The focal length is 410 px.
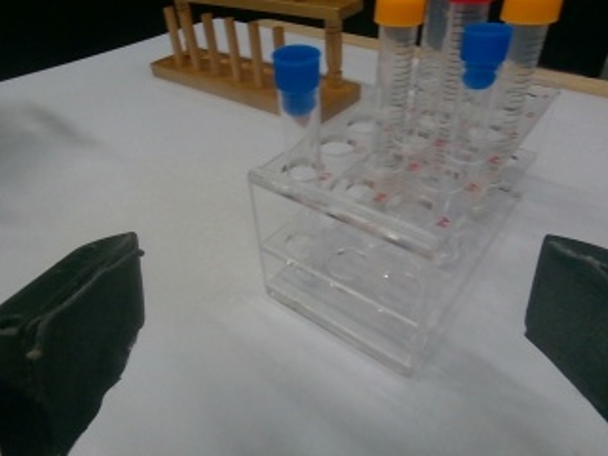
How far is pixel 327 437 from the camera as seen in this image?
0.507ft

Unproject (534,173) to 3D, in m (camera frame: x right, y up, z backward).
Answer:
(0.156, 0.037, -0.282)

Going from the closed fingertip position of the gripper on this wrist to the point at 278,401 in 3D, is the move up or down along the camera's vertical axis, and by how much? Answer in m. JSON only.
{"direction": "down", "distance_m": 0.064}

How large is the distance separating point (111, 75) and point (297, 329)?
43.4 cm

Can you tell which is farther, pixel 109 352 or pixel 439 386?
pixel 439 386

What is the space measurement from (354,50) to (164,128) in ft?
0.865

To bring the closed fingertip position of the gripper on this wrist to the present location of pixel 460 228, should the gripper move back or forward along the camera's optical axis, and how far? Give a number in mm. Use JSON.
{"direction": "forward", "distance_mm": 31}

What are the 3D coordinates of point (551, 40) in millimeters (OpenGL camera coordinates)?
(1132, 856, -1907)

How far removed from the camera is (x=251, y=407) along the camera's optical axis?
0.165m

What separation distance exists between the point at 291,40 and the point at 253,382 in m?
0.491

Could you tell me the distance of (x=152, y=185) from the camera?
29.6 centimetres

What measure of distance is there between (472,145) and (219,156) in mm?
202

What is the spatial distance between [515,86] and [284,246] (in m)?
0.126

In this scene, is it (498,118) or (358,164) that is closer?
(358,164)

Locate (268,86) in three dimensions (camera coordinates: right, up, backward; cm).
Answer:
(-3.3, 13.2, -38.5)

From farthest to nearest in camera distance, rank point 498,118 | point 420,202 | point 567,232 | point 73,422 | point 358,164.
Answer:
1. point 567,232
2. point 498,118
3. point 358,164
4. point 420,202
5. point 73,422

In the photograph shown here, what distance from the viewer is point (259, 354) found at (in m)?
0.184

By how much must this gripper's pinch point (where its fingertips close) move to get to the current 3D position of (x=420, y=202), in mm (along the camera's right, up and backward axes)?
(36, 16, -37)

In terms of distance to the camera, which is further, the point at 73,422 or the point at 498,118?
the point at 498,118

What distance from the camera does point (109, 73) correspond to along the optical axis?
0.491 meters

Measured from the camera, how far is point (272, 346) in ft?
0.613

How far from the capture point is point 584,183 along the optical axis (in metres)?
0.270

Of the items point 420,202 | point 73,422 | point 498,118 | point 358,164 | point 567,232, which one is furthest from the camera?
point 567,232

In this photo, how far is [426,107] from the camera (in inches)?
8.31

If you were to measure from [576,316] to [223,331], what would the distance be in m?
0.151

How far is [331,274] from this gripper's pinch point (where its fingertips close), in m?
0.066

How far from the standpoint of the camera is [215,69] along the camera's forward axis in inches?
16.08
